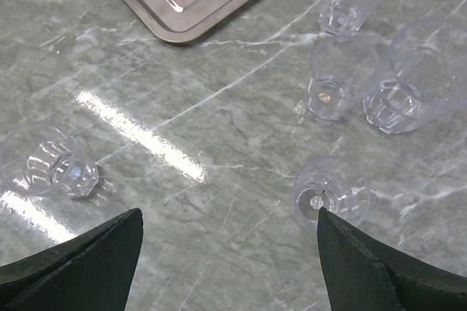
TCP to the rectangular silver metal tray at pixel x=179, y=4 along tool axis = 0.32 meters.
the rectangular silver metal tray at pixel x=179, y=4 left-right offset = Left by 0.07 meters.
